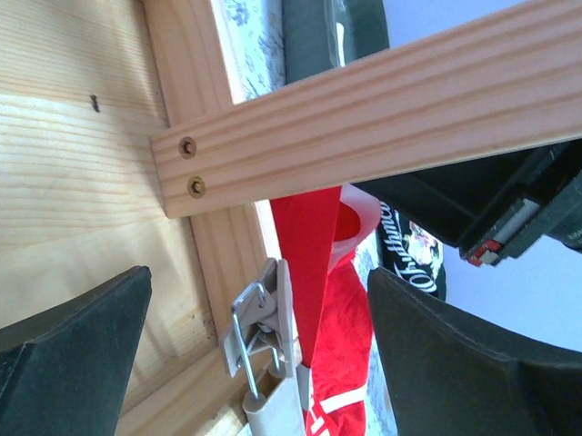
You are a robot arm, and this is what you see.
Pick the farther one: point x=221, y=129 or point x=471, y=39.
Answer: That would be point x=221, y=129.
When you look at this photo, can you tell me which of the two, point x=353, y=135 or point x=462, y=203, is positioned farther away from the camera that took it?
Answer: Point x=462, y=203 is the farther one.
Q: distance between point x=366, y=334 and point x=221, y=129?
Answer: That's roughly 25 cm.
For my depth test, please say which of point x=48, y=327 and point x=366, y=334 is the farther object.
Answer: I'd go with point x=366, y=334.
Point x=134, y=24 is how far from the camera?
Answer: 21 cm, roughly.
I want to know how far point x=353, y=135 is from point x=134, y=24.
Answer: I'd say 15 cm.
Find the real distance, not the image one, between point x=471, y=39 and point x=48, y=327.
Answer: Around 15 cm.
